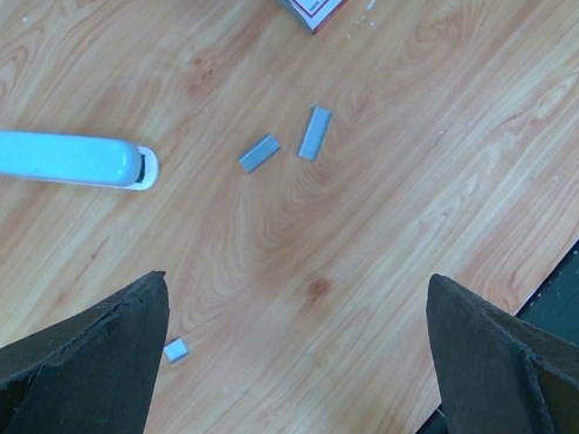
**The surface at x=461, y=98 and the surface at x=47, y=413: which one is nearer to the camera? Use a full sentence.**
Of the surface at x=461, y=98 and the surface at x=47, y=413, nearest the camera position is the surface at x=47, y=413.

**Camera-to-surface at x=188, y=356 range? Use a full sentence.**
The surface at x=188, y=356 lies at roughly 35.5 cm from the camera.

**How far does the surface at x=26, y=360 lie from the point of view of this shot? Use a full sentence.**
The camera is separated from the surface at x=26, y=360 by 8.3 cm.

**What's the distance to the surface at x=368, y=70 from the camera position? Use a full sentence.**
The surface at x=368, y=70 lies at roughly 34.9 cm from the camera.

